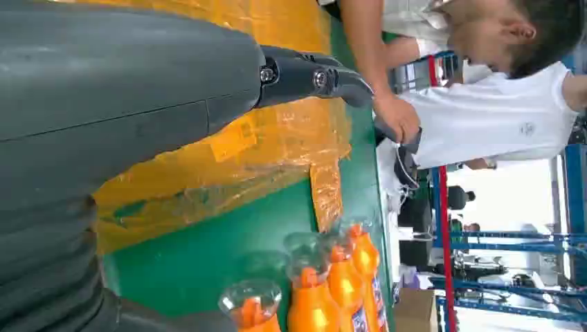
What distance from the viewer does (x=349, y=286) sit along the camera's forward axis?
1.514 ft

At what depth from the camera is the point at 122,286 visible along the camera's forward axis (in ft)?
0.69

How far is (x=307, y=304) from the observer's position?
0.38m

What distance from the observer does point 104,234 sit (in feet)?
0.66

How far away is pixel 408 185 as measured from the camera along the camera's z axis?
1126mm

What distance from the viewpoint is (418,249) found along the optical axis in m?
0.99

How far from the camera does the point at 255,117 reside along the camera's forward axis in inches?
14.33

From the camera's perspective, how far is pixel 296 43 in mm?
475
